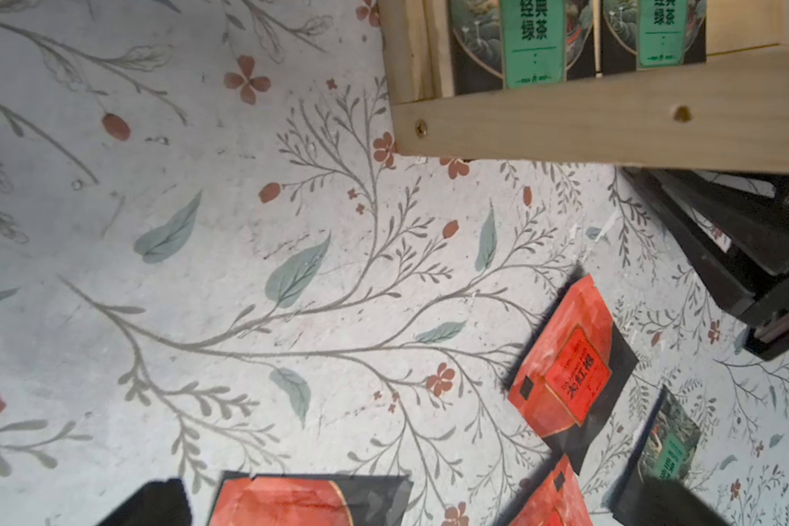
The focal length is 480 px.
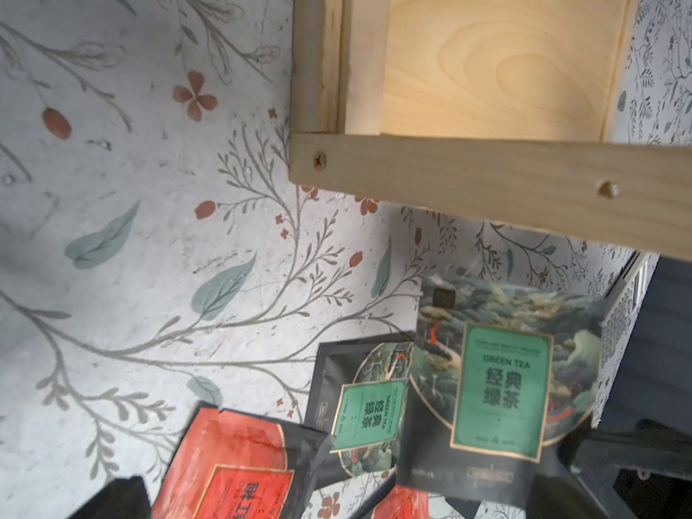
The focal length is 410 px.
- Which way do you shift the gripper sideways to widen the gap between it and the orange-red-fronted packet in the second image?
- Right.
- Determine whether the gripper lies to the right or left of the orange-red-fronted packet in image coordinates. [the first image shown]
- Left.
